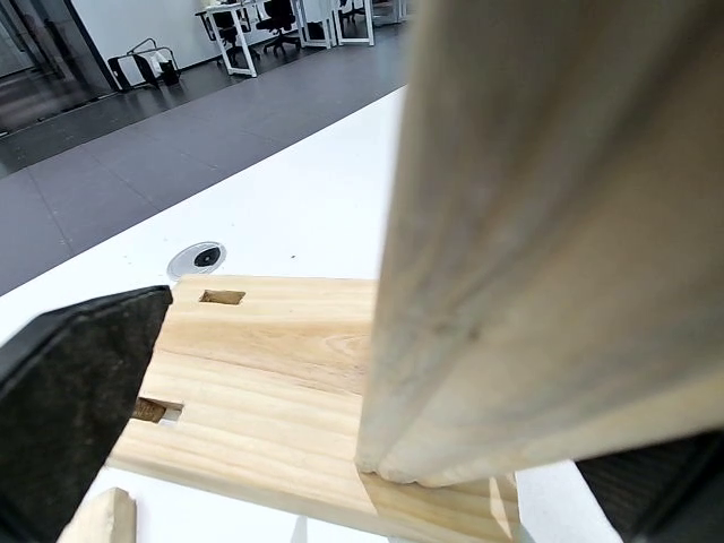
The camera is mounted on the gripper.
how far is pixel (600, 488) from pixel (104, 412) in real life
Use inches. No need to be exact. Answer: 4 inches.
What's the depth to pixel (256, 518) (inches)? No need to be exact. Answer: 7 inches.
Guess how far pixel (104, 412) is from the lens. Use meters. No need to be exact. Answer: 0.07 meters.
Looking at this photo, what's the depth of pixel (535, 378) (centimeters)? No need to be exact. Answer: 5 centimeters.
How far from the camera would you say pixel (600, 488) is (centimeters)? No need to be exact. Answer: 6 centimeters.
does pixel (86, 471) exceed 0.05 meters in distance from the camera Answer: Yes.
